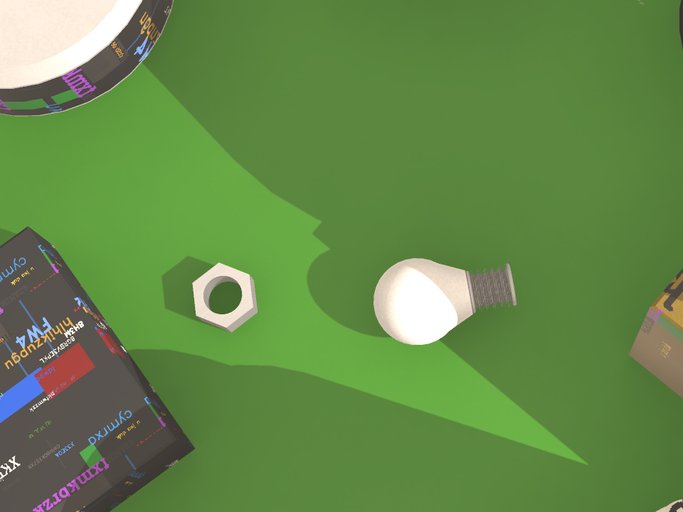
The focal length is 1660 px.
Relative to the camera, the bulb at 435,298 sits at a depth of 43.7 centimeters.
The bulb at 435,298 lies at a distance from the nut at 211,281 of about 6.5 centimeters.
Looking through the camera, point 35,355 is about 44.0 centimeters away.
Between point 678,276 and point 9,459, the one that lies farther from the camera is point 9,459.
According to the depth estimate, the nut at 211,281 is 46.0 centimeters from the camera.
